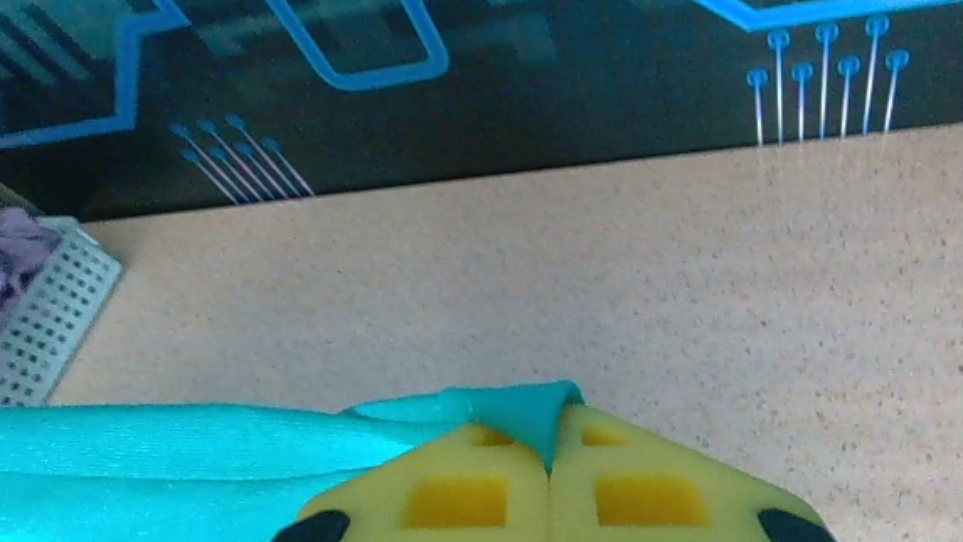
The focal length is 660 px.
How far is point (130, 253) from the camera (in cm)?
80.1
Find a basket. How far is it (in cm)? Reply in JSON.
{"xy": [51, 305], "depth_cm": 69.3}
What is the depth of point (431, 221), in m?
0.69
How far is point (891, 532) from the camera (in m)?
0.42
